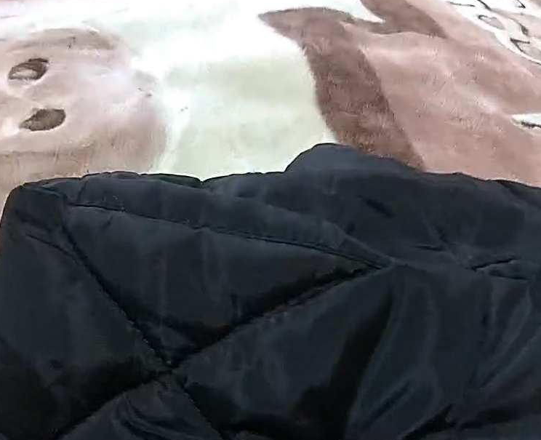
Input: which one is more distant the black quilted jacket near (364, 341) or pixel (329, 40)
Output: Pixel (329, 40).
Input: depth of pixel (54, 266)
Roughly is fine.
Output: ~12 cm.
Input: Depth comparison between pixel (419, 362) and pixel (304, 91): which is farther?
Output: Pixel (304, 91).
